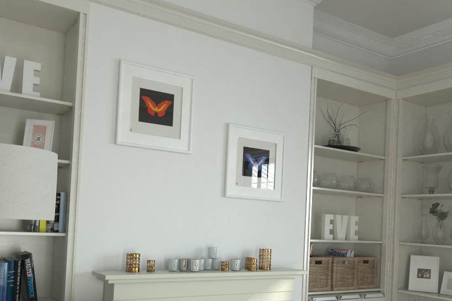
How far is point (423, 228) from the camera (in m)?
4.163
